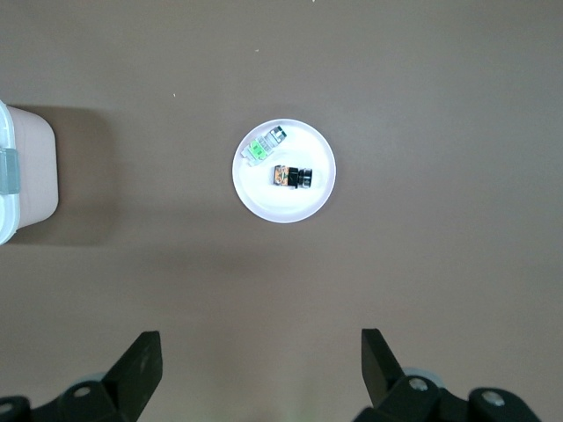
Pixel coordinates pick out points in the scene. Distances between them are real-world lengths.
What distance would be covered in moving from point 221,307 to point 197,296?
50 millimetres

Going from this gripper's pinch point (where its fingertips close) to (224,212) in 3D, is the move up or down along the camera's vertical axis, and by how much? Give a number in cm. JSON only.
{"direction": "up", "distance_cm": 6.0}

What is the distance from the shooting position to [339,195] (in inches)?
24.79

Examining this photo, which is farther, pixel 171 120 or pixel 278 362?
pixel 278 362

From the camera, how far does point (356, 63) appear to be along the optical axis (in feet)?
1.96

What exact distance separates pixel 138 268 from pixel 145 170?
188 millimetres

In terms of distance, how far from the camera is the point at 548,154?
614 millimetres

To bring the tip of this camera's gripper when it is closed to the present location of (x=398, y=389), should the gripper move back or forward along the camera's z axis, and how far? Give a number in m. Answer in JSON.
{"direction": "back", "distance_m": 0.061}

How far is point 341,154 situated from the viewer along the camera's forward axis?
61.9 centimetres

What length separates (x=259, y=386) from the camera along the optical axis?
0.69 m

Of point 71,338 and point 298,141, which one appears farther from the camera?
point 71,338

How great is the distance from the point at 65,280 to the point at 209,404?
0.38 metres

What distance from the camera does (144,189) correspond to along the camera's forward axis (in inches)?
24.88

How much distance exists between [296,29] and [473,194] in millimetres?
438

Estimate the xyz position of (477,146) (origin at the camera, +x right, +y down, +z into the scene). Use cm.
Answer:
(35.2, -12.0, 61.4)

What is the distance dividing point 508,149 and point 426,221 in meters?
0.20

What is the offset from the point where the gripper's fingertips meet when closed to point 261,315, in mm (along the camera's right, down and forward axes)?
(-32, 141, 499)

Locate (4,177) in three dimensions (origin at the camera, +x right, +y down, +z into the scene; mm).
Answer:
(-392, -50, 474)

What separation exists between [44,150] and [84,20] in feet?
0.79

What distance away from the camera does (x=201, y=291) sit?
658 mm

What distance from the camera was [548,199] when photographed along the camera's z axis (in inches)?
24.61

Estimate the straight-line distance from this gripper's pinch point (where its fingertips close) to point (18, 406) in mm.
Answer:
94

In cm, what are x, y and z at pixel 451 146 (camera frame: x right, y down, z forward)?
(30.5, -12.0, 61.4)

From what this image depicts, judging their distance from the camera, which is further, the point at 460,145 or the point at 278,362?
the point at 278,362

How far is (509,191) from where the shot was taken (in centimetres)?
62.4
